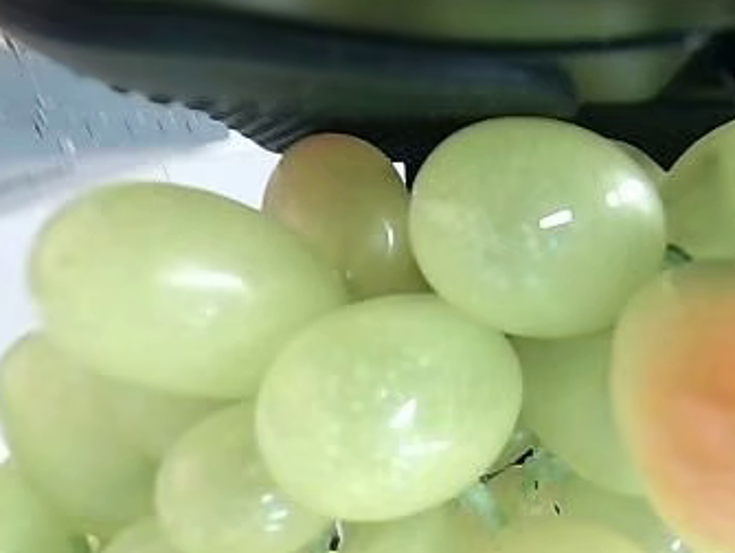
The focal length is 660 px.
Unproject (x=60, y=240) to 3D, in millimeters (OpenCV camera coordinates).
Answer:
(-31, -3, 76)

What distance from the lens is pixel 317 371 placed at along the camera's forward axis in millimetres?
69

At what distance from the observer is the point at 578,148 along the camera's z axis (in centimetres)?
6.7

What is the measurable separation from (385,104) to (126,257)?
0.030 m

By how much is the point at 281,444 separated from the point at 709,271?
4.8 cm

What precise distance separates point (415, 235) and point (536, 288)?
1.5cm

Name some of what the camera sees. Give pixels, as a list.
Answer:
- grapes (409, 409)

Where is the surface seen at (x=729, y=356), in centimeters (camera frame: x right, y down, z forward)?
(3.3, 0.7, 5.7)

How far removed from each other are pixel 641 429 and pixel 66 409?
0.070 meters

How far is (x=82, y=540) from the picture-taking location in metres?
0.093

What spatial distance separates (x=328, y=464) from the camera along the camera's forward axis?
2.66 inches

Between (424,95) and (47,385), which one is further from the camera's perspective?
(47,385)

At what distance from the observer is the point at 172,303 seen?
7.3cm

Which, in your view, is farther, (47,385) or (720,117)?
(47,385)

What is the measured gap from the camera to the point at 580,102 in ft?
0.213

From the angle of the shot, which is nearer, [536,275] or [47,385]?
[536,275]

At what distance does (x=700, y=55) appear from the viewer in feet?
0.185

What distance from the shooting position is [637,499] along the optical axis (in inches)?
2.96
